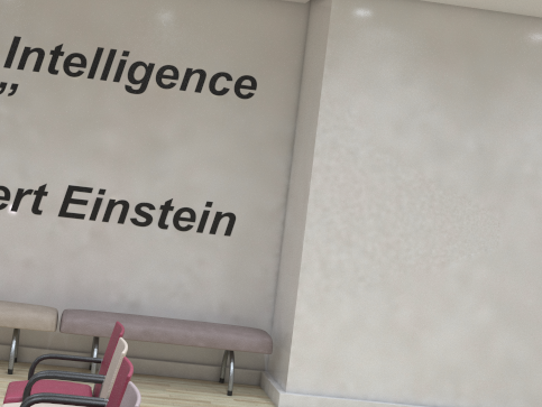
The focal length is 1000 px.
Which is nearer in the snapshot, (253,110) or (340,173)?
(340,173)

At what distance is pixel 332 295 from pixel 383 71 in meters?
1.92

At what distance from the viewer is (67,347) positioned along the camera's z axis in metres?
8.85

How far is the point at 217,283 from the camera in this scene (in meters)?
9.08

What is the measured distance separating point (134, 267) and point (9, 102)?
1.85 m

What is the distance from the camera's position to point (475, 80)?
8555 mm

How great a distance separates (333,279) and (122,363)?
3.70 metres

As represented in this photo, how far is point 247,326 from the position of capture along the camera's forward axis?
30.0ft

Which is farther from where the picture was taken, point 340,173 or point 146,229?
point 146,229

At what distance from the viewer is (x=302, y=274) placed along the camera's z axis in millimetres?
8343

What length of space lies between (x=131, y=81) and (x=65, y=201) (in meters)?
1.23

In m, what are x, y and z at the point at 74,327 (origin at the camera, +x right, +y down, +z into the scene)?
(-1.64, 1.04, 8.27)

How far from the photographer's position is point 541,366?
8.77m

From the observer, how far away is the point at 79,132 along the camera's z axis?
8.78m

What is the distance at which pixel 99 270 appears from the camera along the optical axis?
29.1ft

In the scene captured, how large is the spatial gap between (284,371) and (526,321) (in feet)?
6.92

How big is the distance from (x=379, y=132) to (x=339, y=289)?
1354 millimetres

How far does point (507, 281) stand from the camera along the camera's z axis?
342 inches

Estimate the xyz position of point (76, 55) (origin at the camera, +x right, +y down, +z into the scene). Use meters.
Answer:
(-1.73, -1.32, 8.75)

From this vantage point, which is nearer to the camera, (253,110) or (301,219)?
(301,219)

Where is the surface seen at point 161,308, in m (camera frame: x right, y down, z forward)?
(-0.99, 0.95, 8.99)
